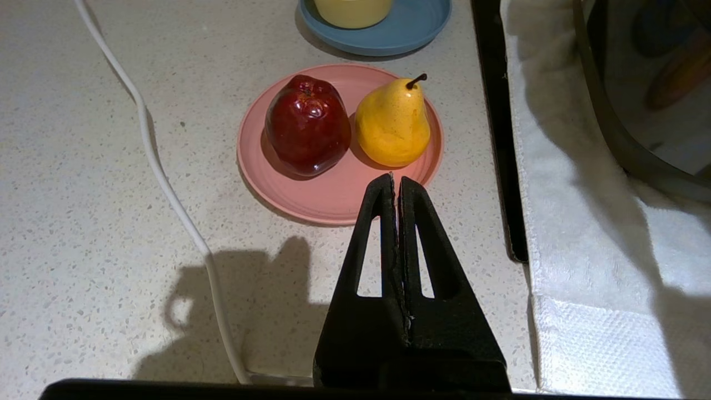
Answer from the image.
In this photo, the way the pink plate located at (322, 199) must go, left or right, to reach the white cloth located at (620, 236) is right.
Taking the yellow pear as reference, the white cloth located at (620, 236) appears on the right side in the photo.
the location of the red apple located at (307, 117) relative to the yellow pear located at (391, 114), in camera left/right, up/down, forward/back: 6.8 centimetres left, 0.5 centimetres down and 1.3 centimetres back
Looking at the image, the pink plate located at (322, 199) is positioned relative to the yellow pear in this vertical direction: down.
